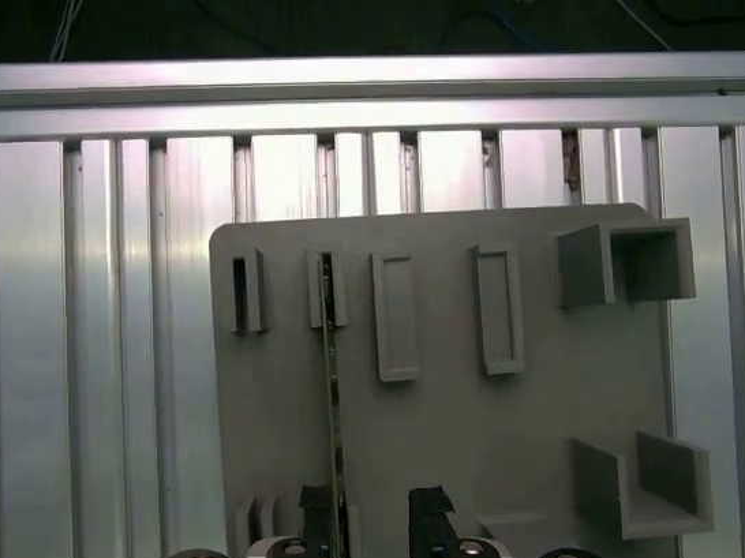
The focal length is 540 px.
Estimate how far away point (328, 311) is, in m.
0.227
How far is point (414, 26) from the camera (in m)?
1.102
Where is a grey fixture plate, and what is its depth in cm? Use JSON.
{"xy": [453, 423], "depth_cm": 24.7}
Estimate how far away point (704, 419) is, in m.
0.259
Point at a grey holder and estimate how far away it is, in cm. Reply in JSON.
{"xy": [647, 491], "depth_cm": 24.0}
